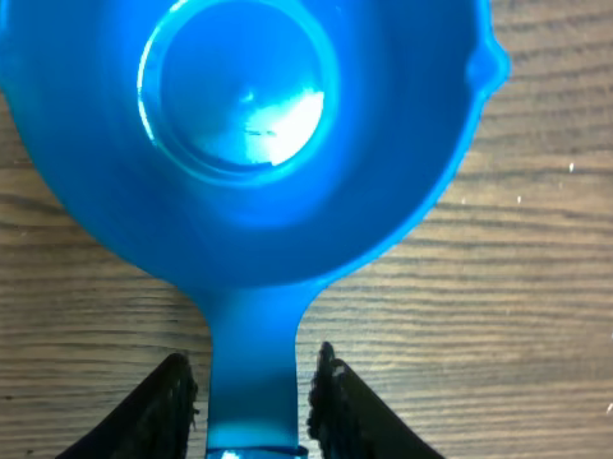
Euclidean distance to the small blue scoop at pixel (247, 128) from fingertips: 6.6 cm.
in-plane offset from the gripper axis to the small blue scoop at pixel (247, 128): Left 0.3 cm, then up 4.7 cm.
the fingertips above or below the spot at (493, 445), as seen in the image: Above.
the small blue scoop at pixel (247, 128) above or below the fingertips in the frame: Above.
